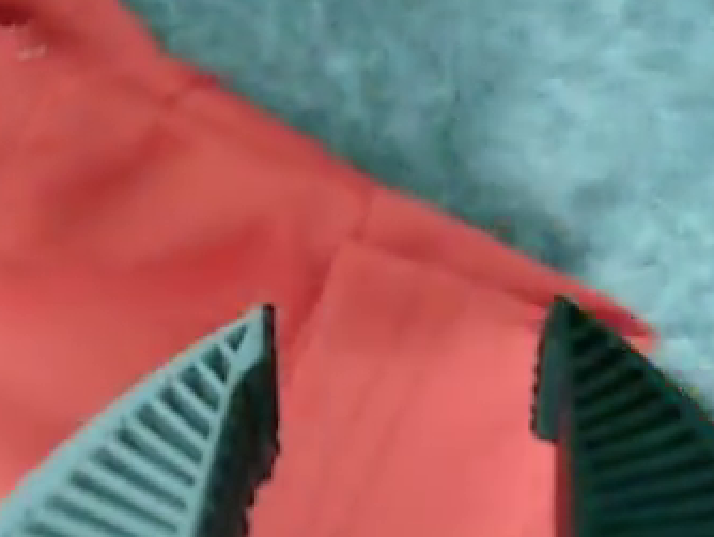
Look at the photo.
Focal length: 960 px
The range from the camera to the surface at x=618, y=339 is 117 mm.
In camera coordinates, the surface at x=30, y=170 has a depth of 142 mm.
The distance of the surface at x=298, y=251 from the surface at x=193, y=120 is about 26 mm.
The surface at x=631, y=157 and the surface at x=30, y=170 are 92 mm apart.
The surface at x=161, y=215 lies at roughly 148 mm from the camera.
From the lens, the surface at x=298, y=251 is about 150 mm away.
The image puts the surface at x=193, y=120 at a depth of 144 mm.
